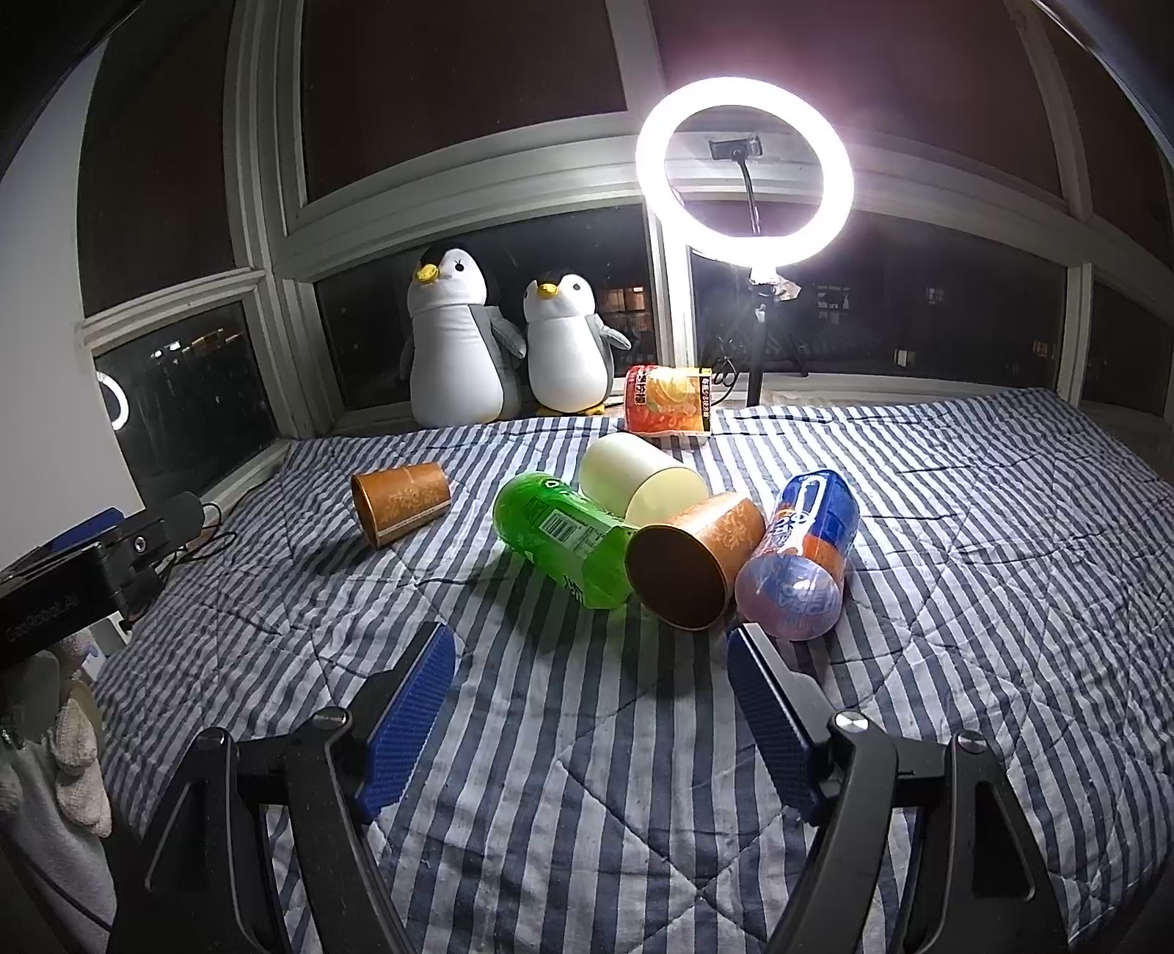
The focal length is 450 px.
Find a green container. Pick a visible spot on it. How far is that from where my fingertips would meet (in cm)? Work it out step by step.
Where the fingertips would meet: pixel (592, 633), depth ≈ 12.9 cm
Green container: pixel (548, 521), depth ≈ 31.0 cm
Forward = object depth - fingertip depth = 31.0 - 12.9 = 18.1 cm
Right of the fingertips ≈ -2.9 cm
Down from the fingertips ≈ -2.8 cm
Distance = sqrt(forward^2 + right^2 + down^2) = sqrt(18.1^2 + (-2.9)^2 + (-2.8)^2) = 18.5 cm
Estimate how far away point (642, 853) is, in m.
0.16
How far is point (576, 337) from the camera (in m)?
0.61
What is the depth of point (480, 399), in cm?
63.9
